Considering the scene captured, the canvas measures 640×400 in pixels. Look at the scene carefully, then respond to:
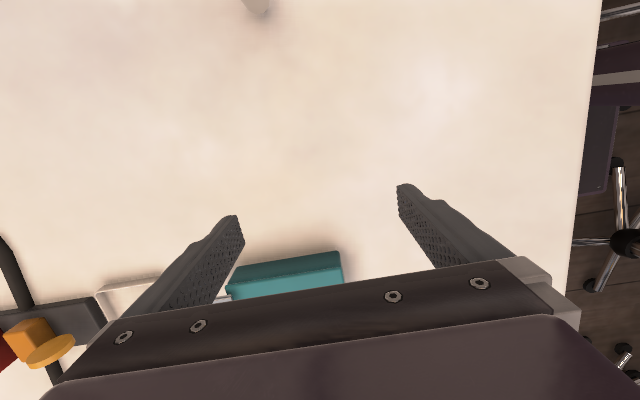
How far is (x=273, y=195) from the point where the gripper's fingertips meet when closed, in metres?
0.147

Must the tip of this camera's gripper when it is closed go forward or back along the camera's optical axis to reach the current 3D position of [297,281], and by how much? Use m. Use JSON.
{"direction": "forward", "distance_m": 0.121}

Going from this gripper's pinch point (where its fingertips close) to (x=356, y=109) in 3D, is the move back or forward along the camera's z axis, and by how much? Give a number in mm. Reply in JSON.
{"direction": "forward", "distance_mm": 103}

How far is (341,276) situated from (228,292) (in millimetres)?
134

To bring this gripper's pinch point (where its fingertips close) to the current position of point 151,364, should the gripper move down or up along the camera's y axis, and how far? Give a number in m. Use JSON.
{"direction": "down", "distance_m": 0.026}

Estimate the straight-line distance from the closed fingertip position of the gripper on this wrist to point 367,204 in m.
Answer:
0.150

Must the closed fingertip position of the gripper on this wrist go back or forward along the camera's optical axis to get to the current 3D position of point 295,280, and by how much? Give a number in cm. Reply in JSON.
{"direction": "forward", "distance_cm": 12.0}

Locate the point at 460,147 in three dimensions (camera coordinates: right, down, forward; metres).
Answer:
(0.159, -0.059, 0.300)

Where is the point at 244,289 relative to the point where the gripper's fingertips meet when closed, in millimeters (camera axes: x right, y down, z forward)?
(-87, 94, 125)

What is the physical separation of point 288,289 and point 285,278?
15 mm

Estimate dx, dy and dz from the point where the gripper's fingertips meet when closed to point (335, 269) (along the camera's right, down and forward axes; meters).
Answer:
(0.019, 0.068, 0.116)

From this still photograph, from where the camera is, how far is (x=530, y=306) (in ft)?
0.181

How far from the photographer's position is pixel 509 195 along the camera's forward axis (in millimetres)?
317

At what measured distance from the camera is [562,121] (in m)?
0.289

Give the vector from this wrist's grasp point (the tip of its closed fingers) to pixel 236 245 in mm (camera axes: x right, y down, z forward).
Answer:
(-54, 19, -10)

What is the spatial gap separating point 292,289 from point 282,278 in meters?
0.018

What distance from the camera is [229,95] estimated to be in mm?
285

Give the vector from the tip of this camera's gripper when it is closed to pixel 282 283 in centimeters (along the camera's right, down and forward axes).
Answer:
(-4.2, 8.6, 12.2)

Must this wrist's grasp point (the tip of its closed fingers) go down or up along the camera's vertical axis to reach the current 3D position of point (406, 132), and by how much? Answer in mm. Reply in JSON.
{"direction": "up", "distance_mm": 86}

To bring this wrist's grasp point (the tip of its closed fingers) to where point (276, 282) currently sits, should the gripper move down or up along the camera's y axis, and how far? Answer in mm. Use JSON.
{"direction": "down", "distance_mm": 84}
